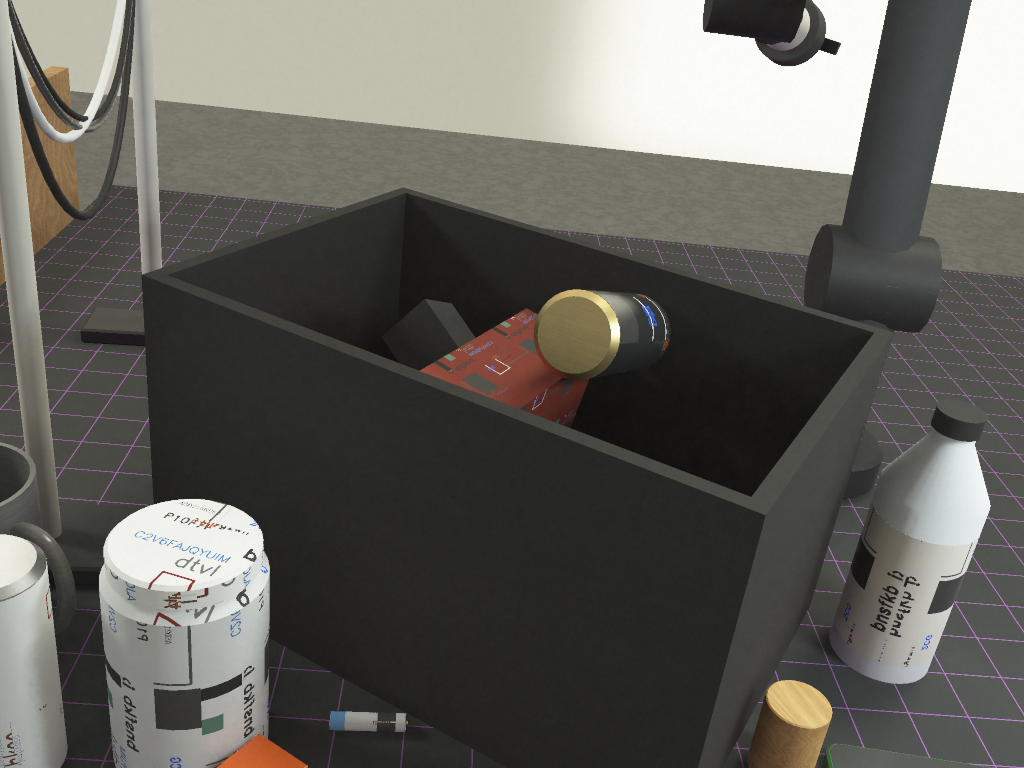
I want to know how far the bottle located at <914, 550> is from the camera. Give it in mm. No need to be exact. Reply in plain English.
652 millimetres from the camera.
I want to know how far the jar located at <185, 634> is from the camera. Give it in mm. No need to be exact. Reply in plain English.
496 millimetres from the camera.
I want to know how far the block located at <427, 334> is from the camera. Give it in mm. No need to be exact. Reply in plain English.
697 millimetres from the camera.
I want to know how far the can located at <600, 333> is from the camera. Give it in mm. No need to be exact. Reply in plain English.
602 millimetres from the camera.
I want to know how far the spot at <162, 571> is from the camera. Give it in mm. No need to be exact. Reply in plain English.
496 millimetres from the camera.
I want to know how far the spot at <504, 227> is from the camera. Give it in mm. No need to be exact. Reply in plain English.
769 millimetres from the camera.
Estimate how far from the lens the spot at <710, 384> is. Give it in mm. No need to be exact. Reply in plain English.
Somewhere near 728 millimetres.
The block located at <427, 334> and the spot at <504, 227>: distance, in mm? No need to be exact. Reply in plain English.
It's about 121 millimetres.
